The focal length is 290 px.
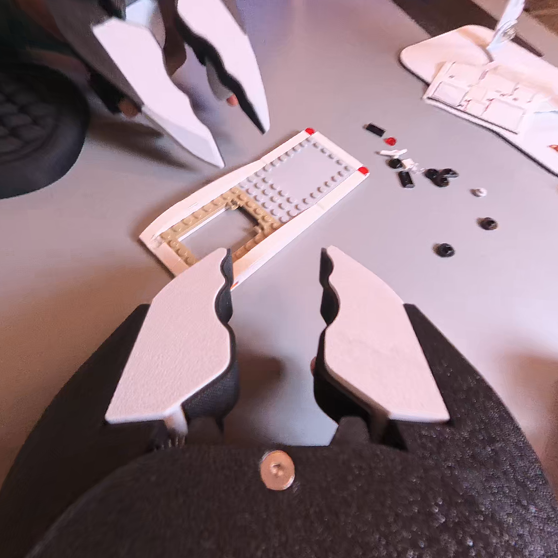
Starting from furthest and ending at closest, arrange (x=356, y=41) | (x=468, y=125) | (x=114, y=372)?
(x=356, y=41), (x=468, y=125), (x=114, y=372)

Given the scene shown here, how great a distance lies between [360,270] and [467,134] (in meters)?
0.250

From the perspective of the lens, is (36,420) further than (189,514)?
Yes

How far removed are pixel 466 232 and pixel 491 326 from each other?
0.072m

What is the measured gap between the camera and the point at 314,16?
32.8 centimetres

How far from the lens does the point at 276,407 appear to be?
0.488ft

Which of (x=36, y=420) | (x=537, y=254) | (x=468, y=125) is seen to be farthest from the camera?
(x=468, y=125)

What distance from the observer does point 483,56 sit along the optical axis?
0.322m

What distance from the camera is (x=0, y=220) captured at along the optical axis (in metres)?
0.175

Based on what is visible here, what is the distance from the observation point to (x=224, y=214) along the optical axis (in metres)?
0.197

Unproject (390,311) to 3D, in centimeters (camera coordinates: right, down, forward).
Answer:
(3.5, 1.0, 9.0)

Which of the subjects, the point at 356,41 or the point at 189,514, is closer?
the point at 189,514

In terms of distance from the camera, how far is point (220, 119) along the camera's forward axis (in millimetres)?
236

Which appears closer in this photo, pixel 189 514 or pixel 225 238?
pixel 189 514

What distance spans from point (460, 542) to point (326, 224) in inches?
6.95

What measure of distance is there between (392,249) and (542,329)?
10.4 cm

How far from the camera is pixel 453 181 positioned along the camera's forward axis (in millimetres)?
234

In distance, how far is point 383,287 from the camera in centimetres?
10.0

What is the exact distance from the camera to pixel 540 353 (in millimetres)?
178

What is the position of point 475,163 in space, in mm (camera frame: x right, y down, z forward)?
(171, -101, 247)

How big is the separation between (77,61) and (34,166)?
145 millimetres

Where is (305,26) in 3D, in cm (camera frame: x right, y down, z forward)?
(3.1, -28.8, 31.6)

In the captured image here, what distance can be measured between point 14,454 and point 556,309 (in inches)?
12.31
